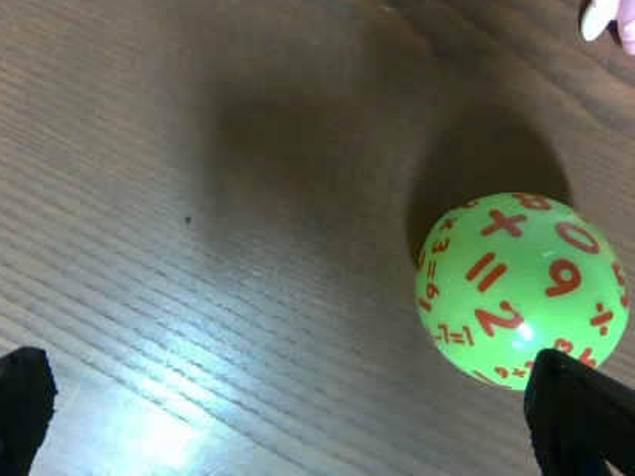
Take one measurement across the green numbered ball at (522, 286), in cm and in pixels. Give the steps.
Real span ≈ 6.1 cm
Edge pixels: (421, 318), (615, 258)
Span in pixels = sqrt((615 - 421)^2 + (318 - 258)^2) = 203 px
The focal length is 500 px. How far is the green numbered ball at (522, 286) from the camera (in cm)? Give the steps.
Depth = focal length * real span / span in pixels = 500 * 6.1 / 203 = 15.0 cm
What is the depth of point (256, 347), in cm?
20.6
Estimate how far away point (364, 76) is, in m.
0.208
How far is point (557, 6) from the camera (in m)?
0.209
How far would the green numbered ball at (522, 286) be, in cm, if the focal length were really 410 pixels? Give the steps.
Depth = focal length * real span / span in pixels = 410 * 6.1 / 203 = 12.3 cm
